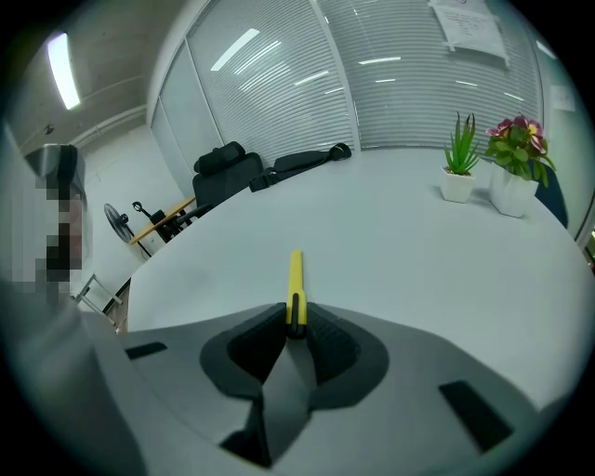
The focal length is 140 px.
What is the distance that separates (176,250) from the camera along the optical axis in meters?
0.302

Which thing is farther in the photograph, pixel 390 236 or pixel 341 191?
pixel 341 191

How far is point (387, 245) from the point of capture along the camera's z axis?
139mm

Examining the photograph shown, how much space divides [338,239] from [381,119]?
726mm

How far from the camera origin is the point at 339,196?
0.270 m

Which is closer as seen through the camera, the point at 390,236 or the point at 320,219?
the point at 390,236

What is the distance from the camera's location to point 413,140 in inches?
18.57

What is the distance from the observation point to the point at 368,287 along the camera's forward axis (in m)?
0.110

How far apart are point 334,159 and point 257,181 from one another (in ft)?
1.129

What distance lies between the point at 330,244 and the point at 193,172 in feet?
7.359

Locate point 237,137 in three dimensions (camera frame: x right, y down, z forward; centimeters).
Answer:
(-47.9, -78.7, 93.3)

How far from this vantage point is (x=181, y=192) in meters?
2.337

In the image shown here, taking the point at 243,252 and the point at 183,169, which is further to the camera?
the point at 183,169

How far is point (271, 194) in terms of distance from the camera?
400 mm

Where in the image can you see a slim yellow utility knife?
(296,280)

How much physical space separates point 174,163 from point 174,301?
282.0 cm

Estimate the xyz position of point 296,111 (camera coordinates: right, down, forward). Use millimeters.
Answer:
(-9, -707, 640)

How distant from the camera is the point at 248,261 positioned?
0.624 ft
